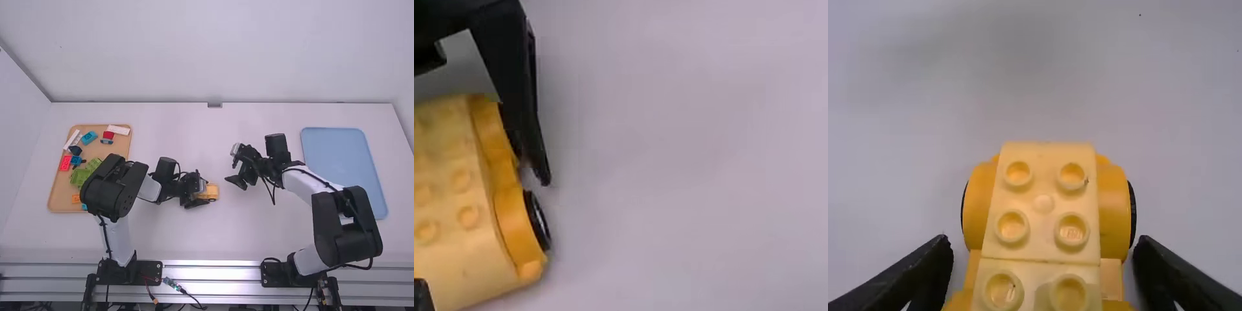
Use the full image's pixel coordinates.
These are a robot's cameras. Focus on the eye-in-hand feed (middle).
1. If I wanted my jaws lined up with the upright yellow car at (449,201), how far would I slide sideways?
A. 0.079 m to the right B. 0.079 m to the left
B. 0.079 m to the left
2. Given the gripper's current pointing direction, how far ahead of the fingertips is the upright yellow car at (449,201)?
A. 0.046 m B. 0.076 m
B. 0.076 m
